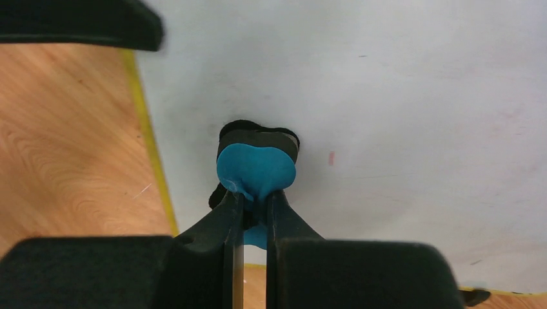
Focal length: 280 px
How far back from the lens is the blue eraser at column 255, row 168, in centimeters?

12 cm

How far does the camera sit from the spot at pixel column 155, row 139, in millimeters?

144 mm

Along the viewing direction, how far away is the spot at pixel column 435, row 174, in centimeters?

15 cm

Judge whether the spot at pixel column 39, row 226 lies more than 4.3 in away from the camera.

yep

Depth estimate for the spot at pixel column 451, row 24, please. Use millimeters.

96 mm

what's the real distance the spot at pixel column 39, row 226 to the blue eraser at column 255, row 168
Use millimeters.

265 mm

